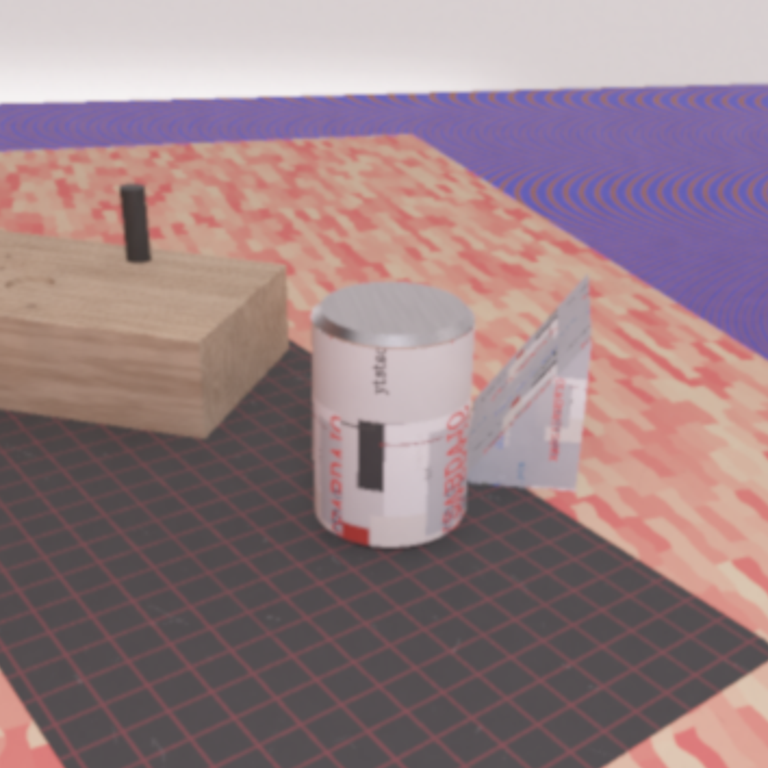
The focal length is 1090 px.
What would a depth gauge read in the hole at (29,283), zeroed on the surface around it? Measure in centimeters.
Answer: 0.4 centimetres.
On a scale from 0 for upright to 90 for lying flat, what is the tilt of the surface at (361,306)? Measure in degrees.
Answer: 90°.
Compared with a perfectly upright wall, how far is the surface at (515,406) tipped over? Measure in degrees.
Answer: 35°.
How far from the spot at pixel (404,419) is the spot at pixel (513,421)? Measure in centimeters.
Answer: 9.4 centimetres.
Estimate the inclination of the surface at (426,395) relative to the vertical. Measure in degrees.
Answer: 0°.
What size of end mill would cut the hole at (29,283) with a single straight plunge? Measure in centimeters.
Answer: 2.7 centimetres.
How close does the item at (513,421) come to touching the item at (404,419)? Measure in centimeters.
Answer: 1.2 centimetres.
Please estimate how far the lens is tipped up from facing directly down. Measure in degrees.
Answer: 65°.
